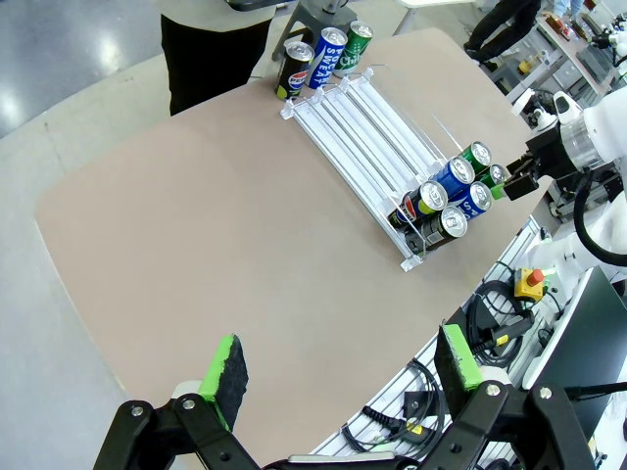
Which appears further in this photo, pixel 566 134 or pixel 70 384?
pixel 70 384

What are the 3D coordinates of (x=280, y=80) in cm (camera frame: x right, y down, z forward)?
(-6.1, -29.9, 62.2)

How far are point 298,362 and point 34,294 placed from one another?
124.8 cm

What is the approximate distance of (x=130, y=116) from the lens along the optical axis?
4.900ft

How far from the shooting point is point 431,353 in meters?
0.74

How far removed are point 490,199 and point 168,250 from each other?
0.53 metres

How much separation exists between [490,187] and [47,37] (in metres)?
2.44

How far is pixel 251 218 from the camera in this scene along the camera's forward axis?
568 mm

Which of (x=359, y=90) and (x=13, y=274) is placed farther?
(x=13, y=274)

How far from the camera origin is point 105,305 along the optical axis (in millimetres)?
460

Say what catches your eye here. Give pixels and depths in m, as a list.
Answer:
- can rack (362, 128): 0.688 m

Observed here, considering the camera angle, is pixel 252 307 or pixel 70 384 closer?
pixel 252 307

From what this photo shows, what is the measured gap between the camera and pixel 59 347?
1.08 m

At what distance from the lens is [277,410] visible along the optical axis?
0.49m

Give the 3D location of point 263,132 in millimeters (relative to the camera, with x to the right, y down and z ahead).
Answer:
(-91, -195, 624)

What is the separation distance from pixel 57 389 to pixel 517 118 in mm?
1866

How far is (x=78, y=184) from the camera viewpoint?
0.50 metres

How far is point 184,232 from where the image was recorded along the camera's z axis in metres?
0.53
